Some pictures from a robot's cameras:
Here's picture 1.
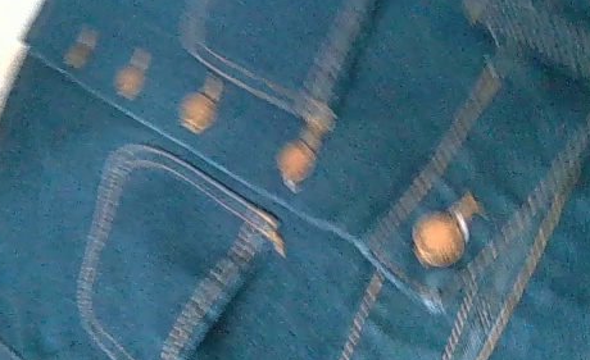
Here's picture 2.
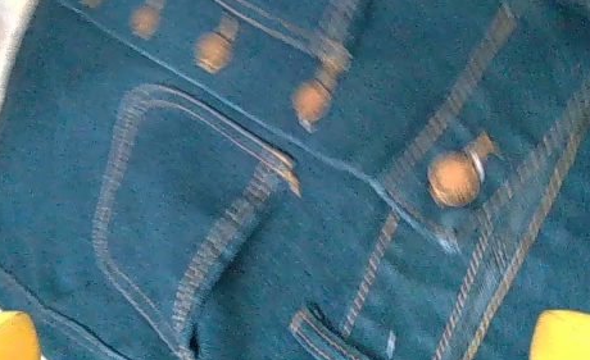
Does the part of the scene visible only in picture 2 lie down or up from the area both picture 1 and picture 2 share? Down.
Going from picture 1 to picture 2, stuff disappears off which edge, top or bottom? Top.
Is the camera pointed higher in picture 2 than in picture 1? No.
